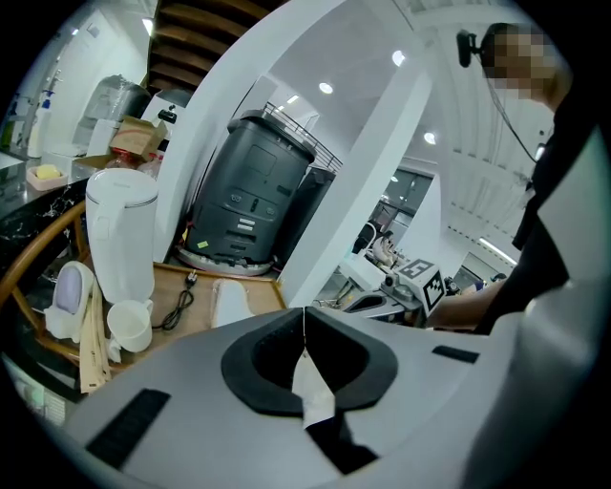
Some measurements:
How far into the scene is the spot at (181, 238), counting from the camera? (in millimetres) Roughly is fine.
Answer: 737mm
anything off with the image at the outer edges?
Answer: Yes, fisheye distortion and dark corners
Straight-line distance, the spot at (181, 238) to the spot at (334, 288)? (in millimetres) Roughly is fine.
Answer: 1488mm
Say the depth of the dark machine located at (246, 195). (in millimetres) Roughly is fine.
Answer: 765mm
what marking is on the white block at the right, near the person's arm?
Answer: Black and white square fiducial-style marker
What is the distance between the camera and the point located at (229, 300)? (in millimetres) Roughly is fine.
Answer: 349mm
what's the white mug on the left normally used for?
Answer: Holding drinks
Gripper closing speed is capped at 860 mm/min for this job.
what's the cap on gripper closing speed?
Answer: The gripper closing speed is capped at 860 mm/min.
